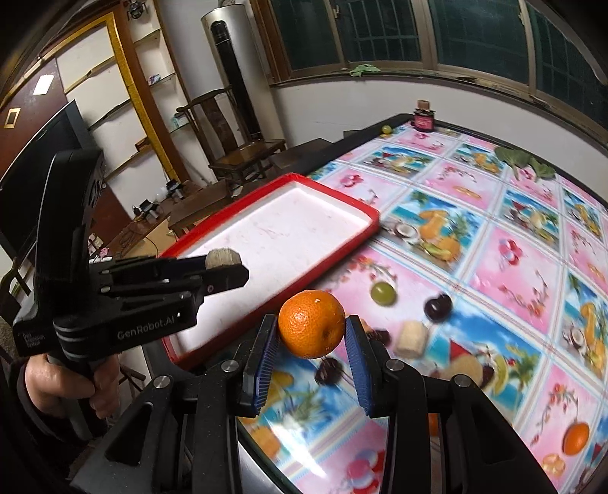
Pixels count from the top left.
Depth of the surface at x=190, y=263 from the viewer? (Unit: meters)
Approx. 0.183 m.
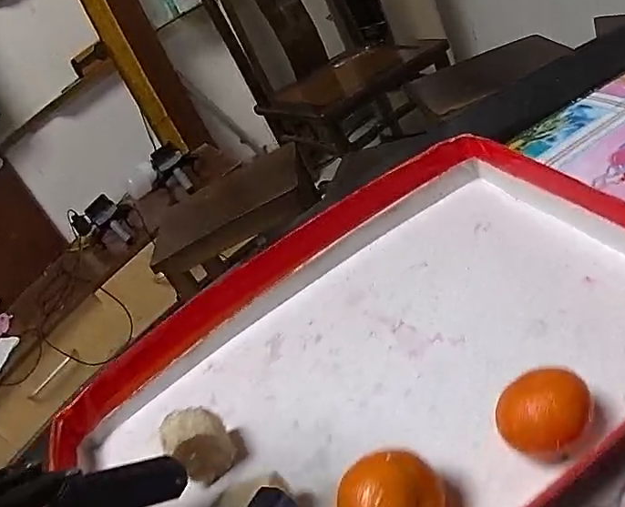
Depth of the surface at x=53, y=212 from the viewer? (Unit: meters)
Approx. 1.945 m.
